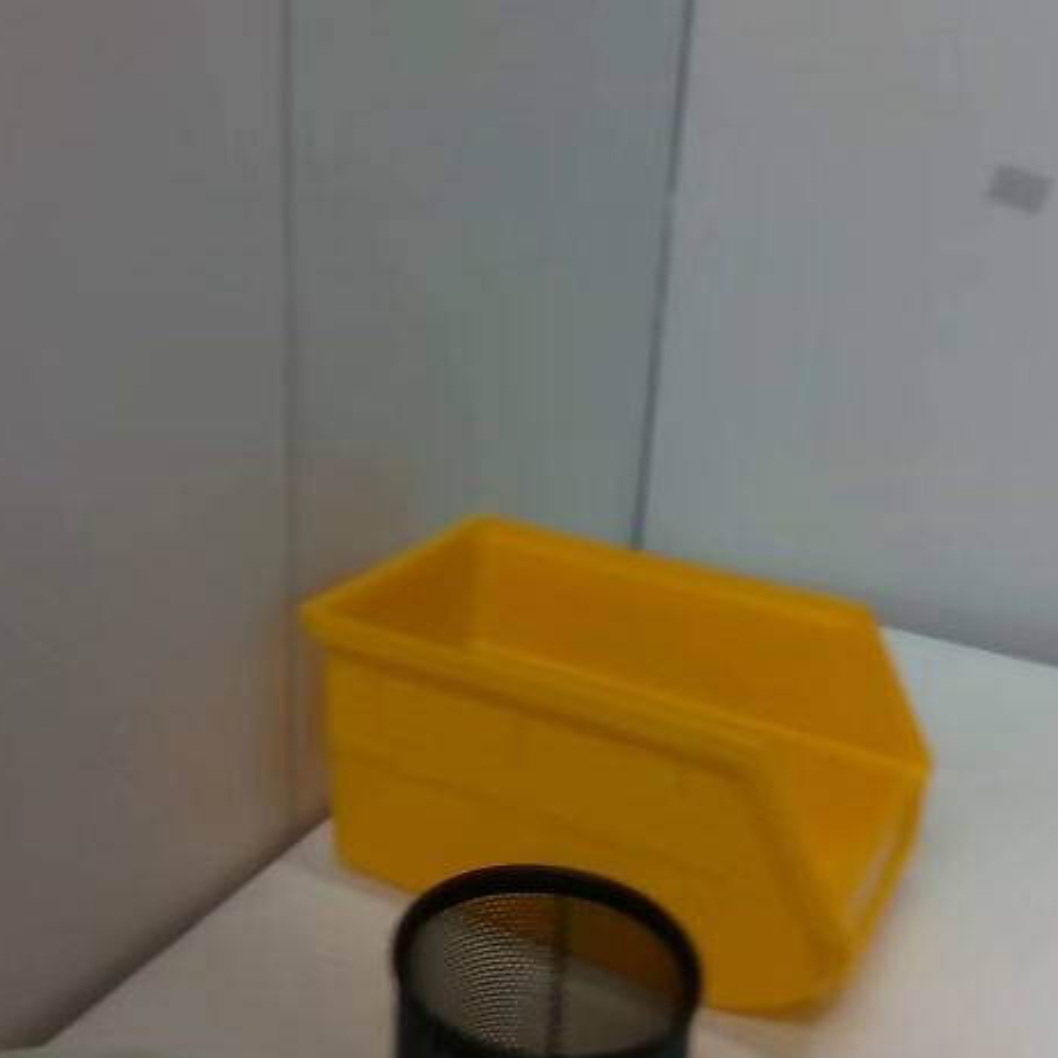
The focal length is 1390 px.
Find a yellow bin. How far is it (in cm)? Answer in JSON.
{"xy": [617, 733], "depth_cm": 48.3}
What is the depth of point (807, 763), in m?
0.588
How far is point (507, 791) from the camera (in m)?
0.519
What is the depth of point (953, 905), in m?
0.587
